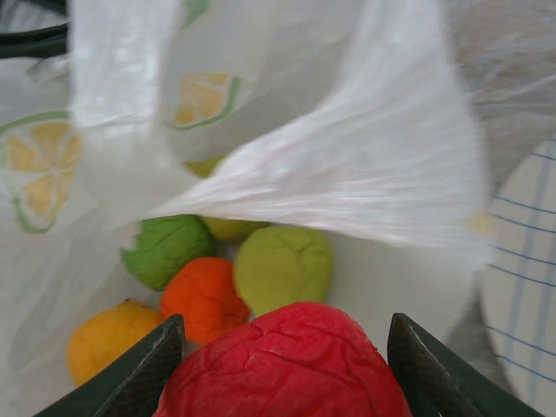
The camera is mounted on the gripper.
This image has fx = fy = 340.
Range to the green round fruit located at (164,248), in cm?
24.6 centimeters
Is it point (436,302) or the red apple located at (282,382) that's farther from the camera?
point (436,302)
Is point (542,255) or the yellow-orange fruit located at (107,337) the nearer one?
point (542,255)
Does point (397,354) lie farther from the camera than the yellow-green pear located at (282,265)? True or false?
false
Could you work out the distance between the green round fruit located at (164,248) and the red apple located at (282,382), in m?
0.203 meters
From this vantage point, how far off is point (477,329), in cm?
18.8 centimeters
